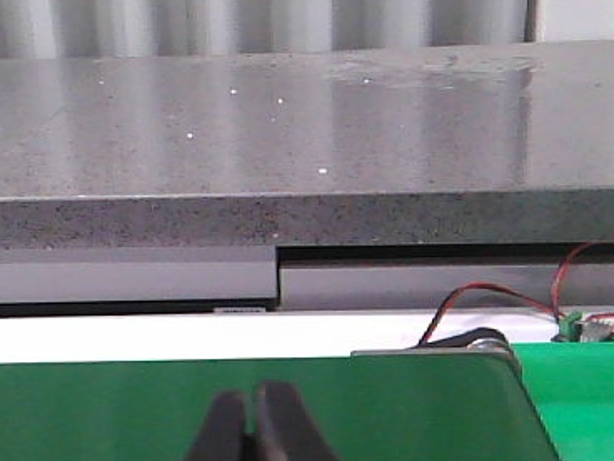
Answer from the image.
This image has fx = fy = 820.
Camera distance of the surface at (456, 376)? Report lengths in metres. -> 0.383 metres
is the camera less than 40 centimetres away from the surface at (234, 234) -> Nope
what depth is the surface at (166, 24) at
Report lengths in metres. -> 1.048 metres
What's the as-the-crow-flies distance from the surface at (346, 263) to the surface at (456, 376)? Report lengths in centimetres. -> 22.0 centimetres
